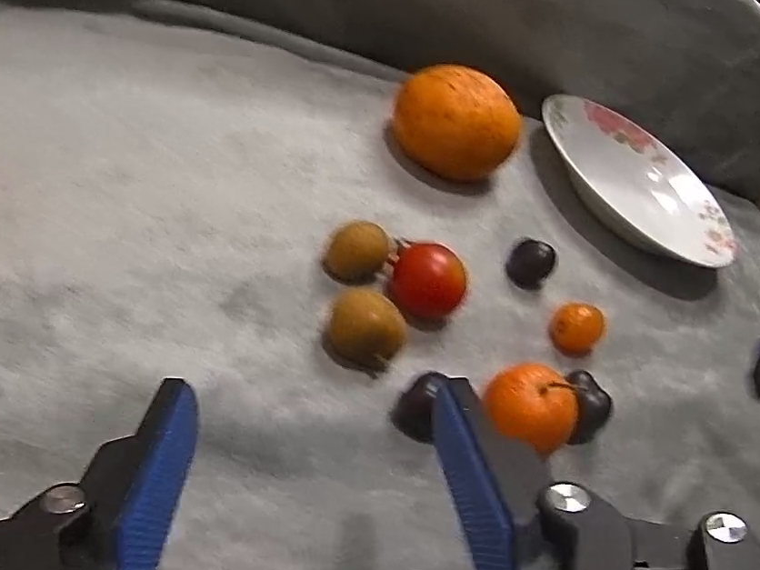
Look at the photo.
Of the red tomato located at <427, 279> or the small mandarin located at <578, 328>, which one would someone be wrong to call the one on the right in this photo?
The red tomato
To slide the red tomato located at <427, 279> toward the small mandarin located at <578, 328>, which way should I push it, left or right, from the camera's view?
Right
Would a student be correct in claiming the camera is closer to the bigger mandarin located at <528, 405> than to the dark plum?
Yes
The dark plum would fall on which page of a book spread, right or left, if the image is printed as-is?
Right
